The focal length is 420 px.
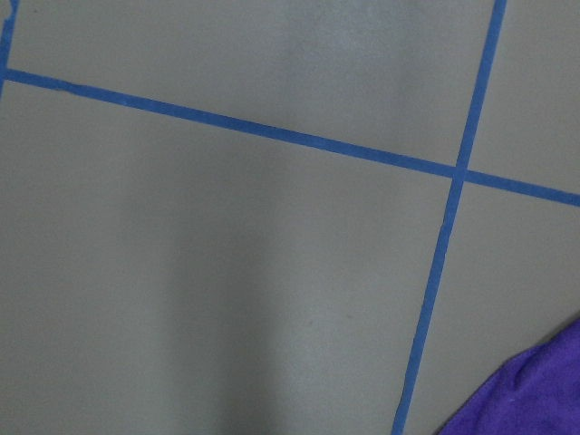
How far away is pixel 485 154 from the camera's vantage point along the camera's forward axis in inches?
13.73

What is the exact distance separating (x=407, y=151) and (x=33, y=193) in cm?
32.1

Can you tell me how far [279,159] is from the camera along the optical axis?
35.3cm

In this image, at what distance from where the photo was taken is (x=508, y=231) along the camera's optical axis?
35.1 cm

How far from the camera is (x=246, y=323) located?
0.358 metres

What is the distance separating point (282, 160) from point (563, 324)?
27.5cm

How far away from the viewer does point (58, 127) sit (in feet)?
1.169

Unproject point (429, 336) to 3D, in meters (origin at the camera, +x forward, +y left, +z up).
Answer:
(0.355, -0.117, -0.102)

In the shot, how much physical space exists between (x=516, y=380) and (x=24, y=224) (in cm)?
43.8

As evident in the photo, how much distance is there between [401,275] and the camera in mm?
354

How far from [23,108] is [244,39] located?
0.198 metres

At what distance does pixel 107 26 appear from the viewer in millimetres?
353

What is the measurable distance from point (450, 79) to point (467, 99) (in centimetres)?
2.1

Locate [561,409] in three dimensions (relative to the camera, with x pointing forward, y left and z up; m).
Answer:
(0.354, -0.230, -0.164)

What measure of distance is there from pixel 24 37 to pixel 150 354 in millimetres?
292

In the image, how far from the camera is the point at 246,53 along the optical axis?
0.351 metres

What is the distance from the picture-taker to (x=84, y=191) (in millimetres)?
358

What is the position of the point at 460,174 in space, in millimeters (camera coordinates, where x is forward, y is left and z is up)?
(349, -141, 35)
